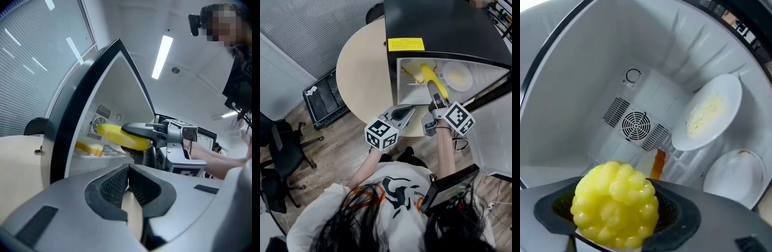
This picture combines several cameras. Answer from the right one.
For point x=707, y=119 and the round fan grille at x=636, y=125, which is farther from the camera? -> round fan grille at x=636, y=125
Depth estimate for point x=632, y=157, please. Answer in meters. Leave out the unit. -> 0.284
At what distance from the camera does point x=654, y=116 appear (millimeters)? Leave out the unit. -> 278
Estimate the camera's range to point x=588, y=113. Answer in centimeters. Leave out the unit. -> 23.4
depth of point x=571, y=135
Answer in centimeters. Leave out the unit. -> 19.7
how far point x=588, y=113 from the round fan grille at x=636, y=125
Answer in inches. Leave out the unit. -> 5.4
